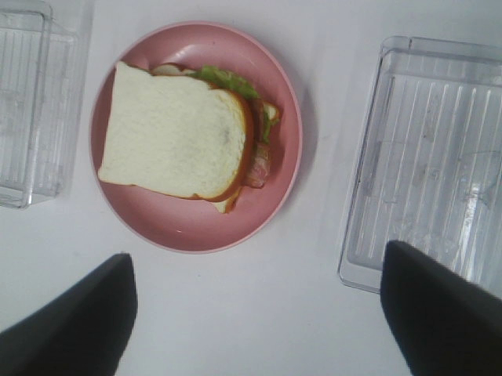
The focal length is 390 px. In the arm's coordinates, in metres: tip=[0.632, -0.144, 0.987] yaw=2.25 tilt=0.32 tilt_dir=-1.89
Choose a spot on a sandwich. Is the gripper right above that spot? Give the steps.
Sandwich: pixel (172, 132)
Spot straight below the gripper: (297, 188)
Offset right in the picture ~ -0.106 m
Offset up in the picture ~ 0.051 m
Picture right, in the arm's axes = (cos(yaw), sin(yaw)) = (cos(2.25), sin(2.25)) = (-0.628, 0.778)
Picture up, in the arm's axes = (-sin(yaw), cos(yaw)) = (-0.778, -0.628)
Move = offset right * picture right + offset up * picture up = -0.106 * (-0.628, 0.778) + 0.051 * (-0.778, -0.628) = (0.027, -0.114) m
New position = tip + move = (0.632, -0.144) + (0.027, -0.114) = (0.659, -0.258) m
Length of the move = sqrt(0.027**2 + (-0.114)**2) = 0.117 m
Lined up (within 0.02 m)? 0.117 >= 0.02, so no
